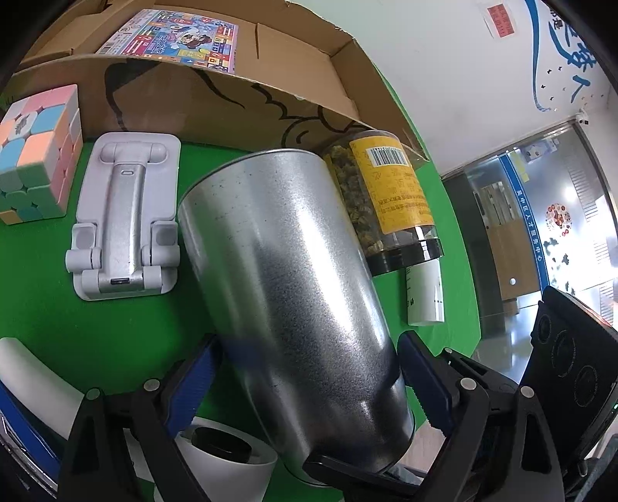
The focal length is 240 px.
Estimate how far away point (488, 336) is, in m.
2.000
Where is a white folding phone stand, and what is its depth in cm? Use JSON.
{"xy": [128, 220], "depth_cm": 9.8}
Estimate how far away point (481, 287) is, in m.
2.082
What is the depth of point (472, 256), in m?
2.157
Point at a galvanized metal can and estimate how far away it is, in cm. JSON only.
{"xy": [290, 285], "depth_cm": 8.6}
